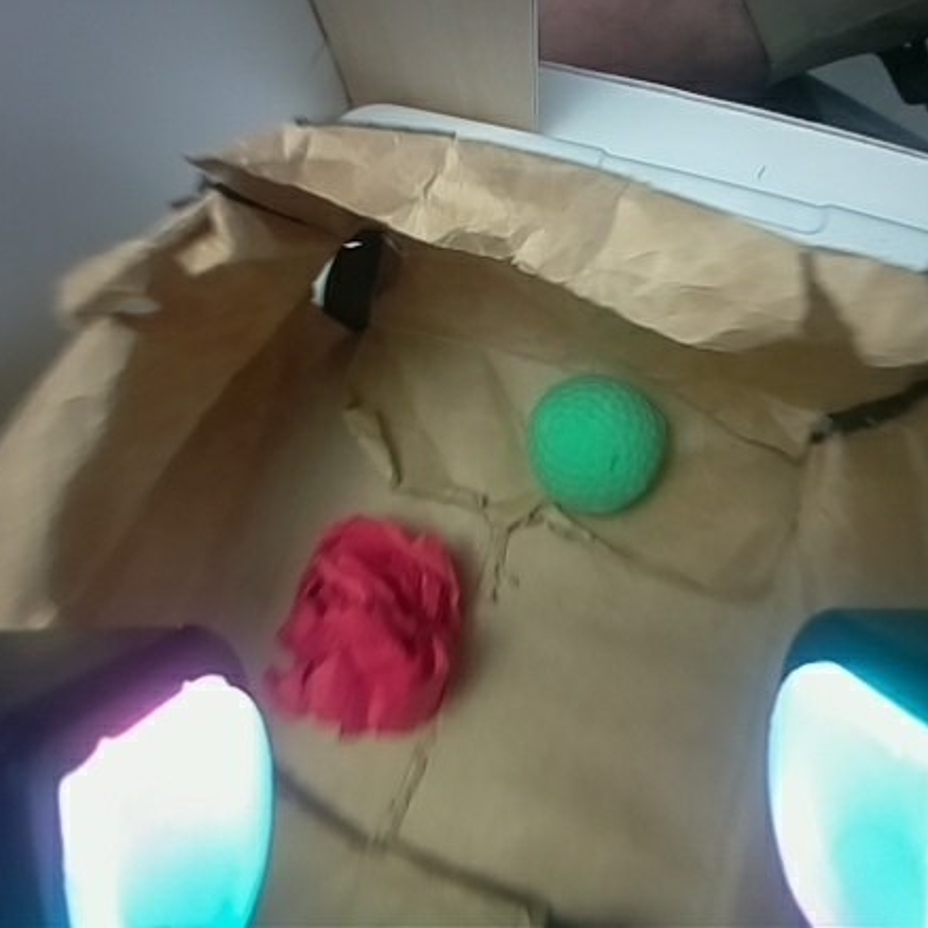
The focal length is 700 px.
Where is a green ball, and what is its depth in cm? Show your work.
Pixel: (598, 441)
Edge pixels: (597, 376), (597, 515)
Size in the image = 515 - 376 = 139 px
Real size: about 3.9 cm
Depth = focal length * real size / size in the image = 700 * 3.9 / 139 = 19.6 cm
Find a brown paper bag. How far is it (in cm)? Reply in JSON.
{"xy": [547, 253], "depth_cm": 12.0}
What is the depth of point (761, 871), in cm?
18.4
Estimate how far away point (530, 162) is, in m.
0.12
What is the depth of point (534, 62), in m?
0.23
